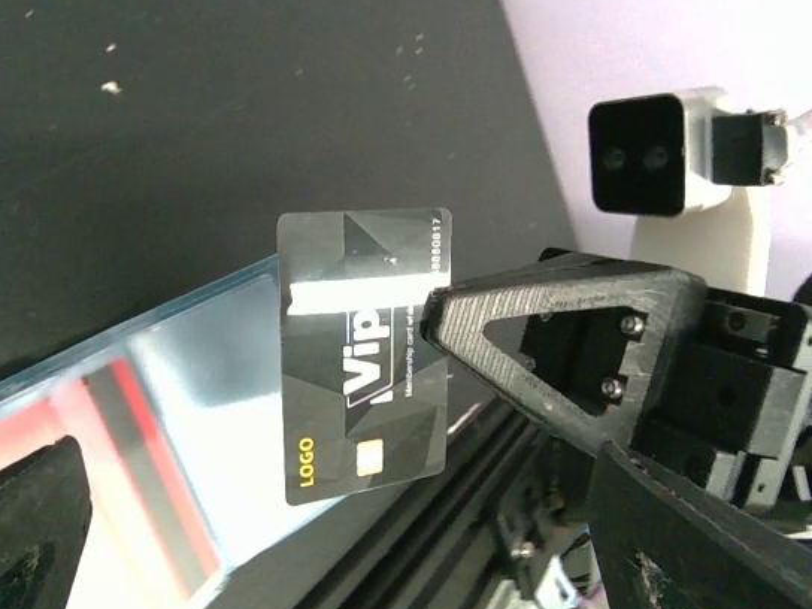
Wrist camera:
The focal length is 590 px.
Q1. From end to end, how long is the black card (metres)? Round it.
A1. 0.08 m

Q2. Depth of the black card from the viewer (metres)? Round it.
A2. 0.18 m

